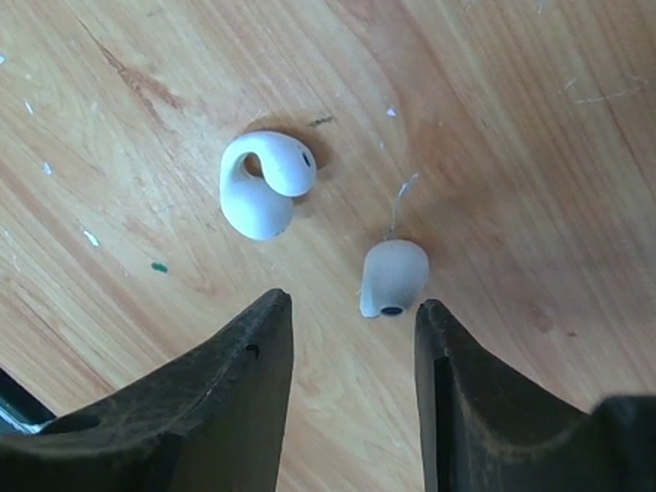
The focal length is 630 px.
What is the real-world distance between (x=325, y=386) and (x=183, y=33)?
0.397ft

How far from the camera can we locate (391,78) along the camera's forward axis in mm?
127

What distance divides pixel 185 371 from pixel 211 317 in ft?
0.369

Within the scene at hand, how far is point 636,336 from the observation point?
0.474 ft

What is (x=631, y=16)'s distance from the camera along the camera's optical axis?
0.101m

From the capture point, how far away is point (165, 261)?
0.201 m

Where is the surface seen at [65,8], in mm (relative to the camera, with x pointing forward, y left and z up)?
(151, 61, 56)

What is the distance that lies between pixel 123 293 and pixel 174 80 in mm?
97

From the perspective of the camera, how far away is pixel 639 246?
0.129 m

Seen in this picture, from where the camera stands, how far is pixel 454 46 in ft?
0.385

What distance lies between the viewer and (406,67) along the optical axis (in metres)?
0.124

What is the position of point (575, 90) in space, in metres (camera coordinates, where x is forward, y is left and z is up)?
(0.113, -0.046, 0.029)

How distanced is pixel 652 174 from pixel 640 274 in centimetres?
2.6

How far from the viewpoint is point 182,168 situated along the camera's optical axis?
17.0 cm

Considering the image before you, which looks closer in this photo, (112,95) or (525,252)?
(525,252)

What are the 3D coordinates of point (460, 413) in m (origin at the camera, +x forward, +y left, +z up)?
(0.080, -0.017, -0.021)

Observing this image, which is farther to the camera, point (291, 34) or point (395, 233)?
point (395, 233)

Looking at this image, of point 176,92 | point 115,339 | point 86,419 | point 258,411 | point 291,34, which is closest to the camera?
point 86,419

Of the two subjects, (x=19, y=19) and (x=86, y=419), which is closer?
(x=86, y=419)

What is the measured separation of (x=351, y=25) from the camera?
0.124 meters

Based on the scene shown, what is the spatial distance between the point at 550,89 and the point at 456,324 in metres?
0.048

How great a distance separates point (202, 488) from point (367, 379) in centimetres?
12.6

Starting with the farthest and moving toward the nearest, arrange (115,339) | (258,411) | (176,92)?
1. (115,339)
2. (176,92)
3. (258,411)
